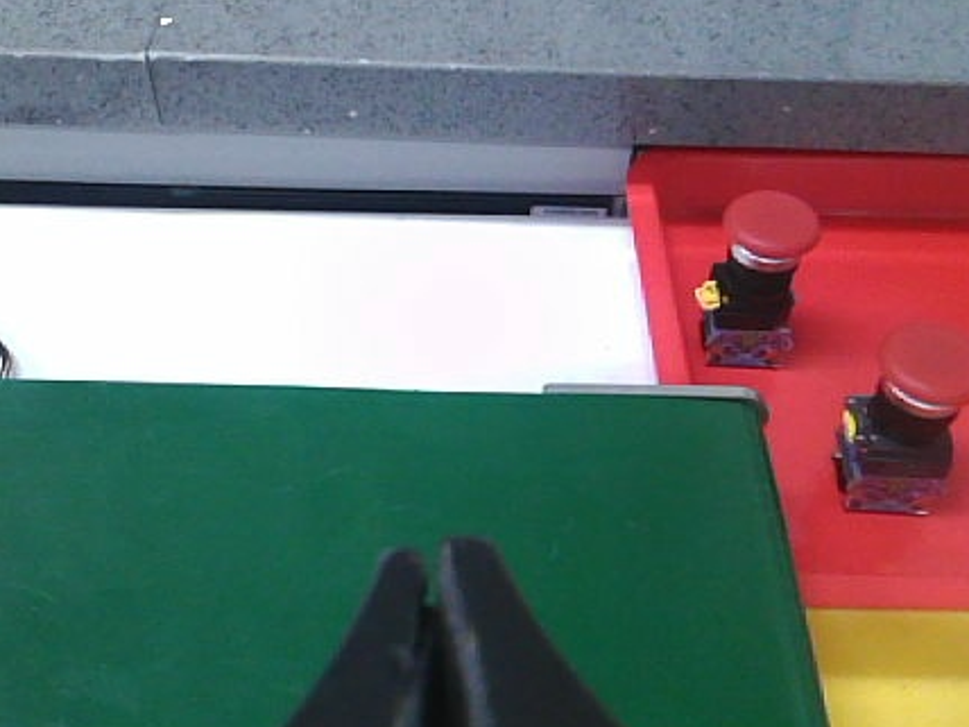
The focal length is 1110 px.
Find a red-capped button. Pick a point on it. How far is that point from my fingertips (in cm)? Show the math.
Where the fingertips would meet: at (446, 631), depth ≈ 11.7 cm
Red-capped button: at (933, 365), depth ≈ 39.5 cm
Ahead = object depth - fingertip depth = 39.5 - 11.7 = 27.8 cm
Right of the fingertips ≈ 17.4 cm
Down from the fingertips ≈ -1.9 cm
Straight-line distance = √(ahead² + right² + down²) = √(27.8² + 17.4² + (-1.9)²) = 32.9 cm
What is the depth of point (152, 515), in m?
0.360
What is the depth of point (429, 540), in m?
0.355
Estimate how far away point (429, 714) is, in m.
0.086
